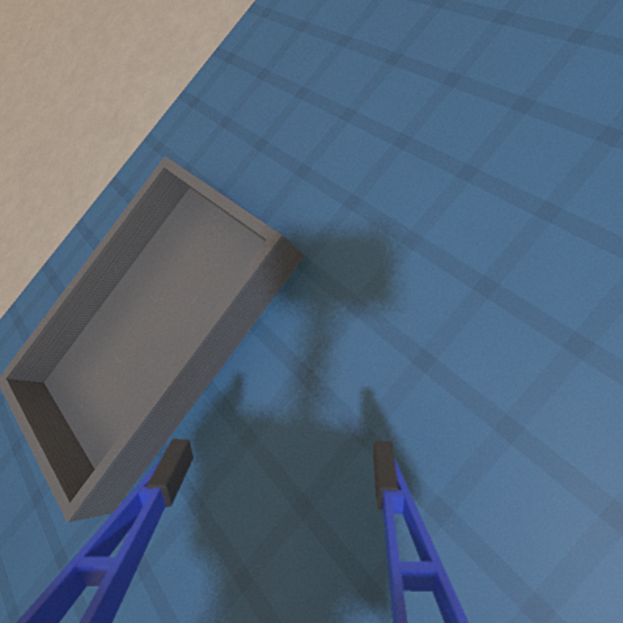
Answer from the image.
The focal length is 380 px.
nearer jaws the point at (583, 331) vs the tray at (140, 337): The point at (583, 331).
